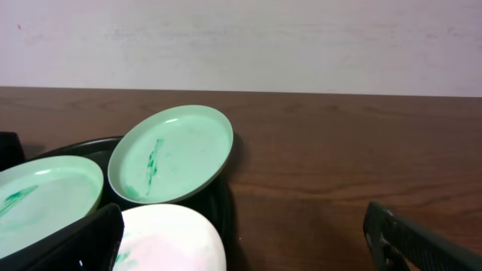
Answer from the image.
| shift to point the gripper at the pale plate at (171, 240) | Left: 71mm, down: 136mm |
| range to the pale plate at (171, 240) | 255mm |
